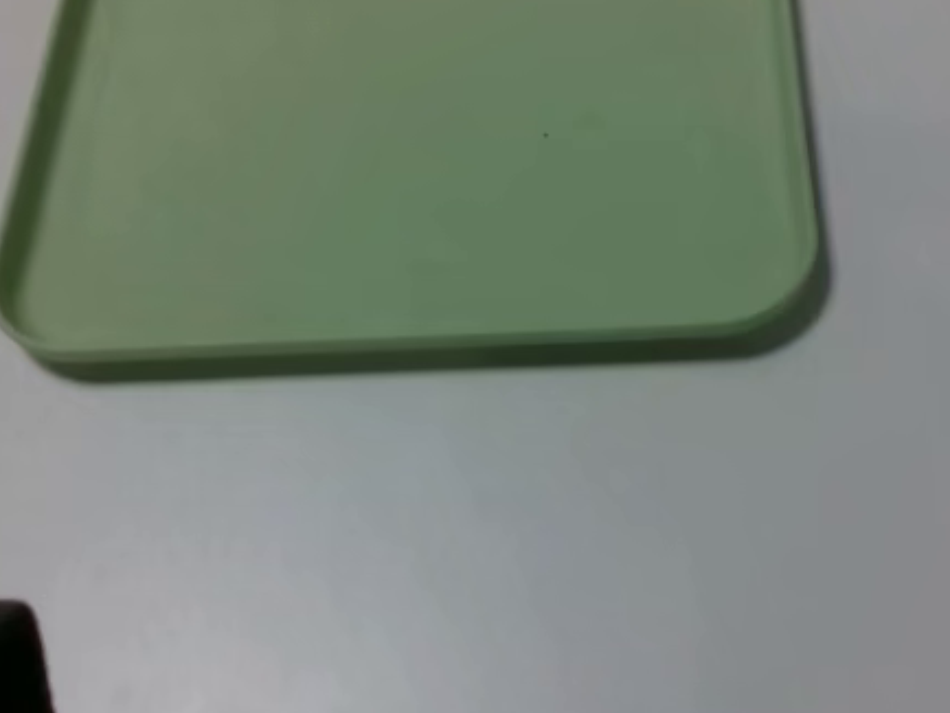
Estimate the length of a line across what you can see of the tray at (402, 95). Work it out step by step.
True span ≈ 25.9 cm
Edge pixels: (38, 99), (801, 99)
Span in the image = 801 - 38 = 763 px
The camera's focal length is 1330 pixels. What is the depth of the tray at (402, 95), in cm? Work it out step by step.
Depth = focal length · true span / span in the image = 1330 · 25.9 / 763 = 45.1 cm
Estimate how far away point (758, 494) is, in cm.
36.9
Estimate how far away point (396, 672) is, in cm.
35.1
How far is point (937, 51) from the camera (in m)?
0.446
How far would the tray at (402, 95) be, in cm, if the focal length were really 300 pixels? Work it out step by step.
Depth = focal length · true span / span in the image = 300 · 25.9 / 763 = 10.2 cm
